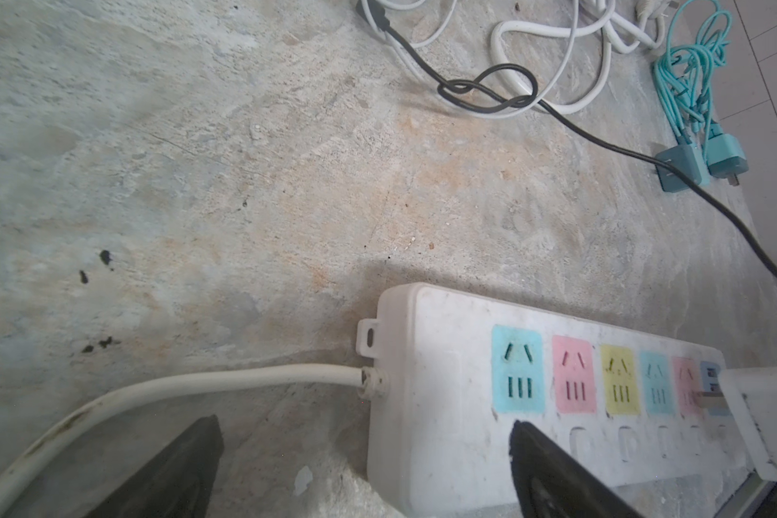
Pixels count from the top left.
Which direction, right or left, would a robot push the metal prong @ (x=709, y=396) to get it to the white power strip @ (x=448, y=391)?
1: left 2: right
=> 1: left
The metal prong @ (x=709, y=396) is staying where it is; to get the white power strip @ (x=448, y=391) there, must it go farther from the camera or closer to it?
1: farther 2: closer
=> 1: farther
